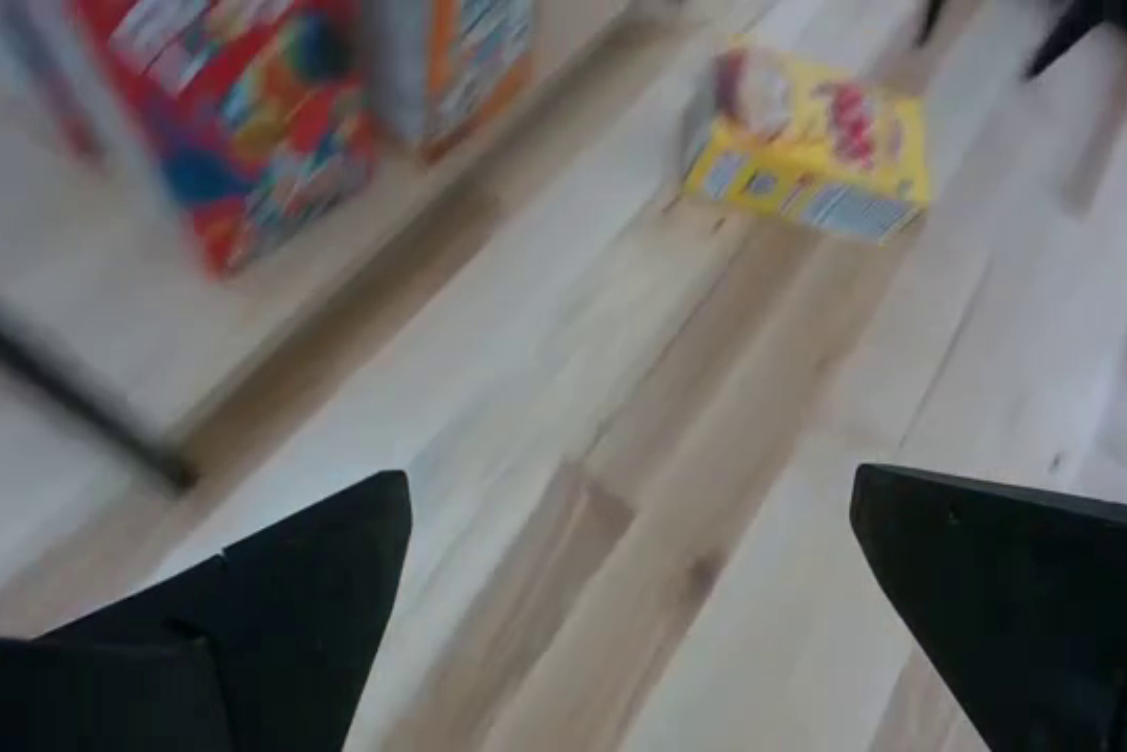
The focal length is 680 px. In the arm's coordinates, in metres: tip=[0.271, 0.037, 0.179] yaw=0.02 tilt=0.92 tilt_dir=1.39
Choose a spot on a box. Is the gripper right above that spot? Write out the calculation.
Box: pixel (800, 136)
Where the gripper would land: (475, 667)
Offset right in the image ≈ 0.133 m
Offset up in the image ≈ 0.240 m
Image right, in the arm's axes = (cos(yaw), sin(yaw)) = (cos(0.02), sin(0.02)) = (1.000, 0.020)
Image up, in the arm's axes = (-sin(yaw), cos(yaw)) = (-0.020, 1.000)
Move = offset right · image right + offset up · image up = 0.133 · (1.000, 0.020) + 0.240 · (-0.020, 1.000) = (0.128, 0.243) m
Target = tip + move = (0.271, 0.037) + (0.128, 0.243) = (0.399, 0.280) m
Length of the move = √(0.128² + 0.243²) = 0.275 m
Lined up (within 0.02 m)? 0.275 ≥ 0.02, so no
